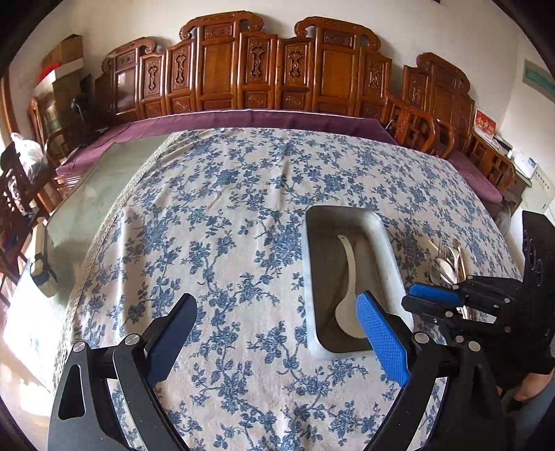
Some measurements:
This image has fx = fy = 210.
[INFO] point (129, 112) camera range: 1.043 meters
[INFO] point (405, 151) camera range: 0.606 meters
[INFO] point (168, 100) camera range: 1.039 meters
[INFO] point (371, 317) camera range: 0.096 meters
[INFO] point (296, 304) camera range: 0.269 meters
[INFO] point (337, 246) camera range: 0.328 meters
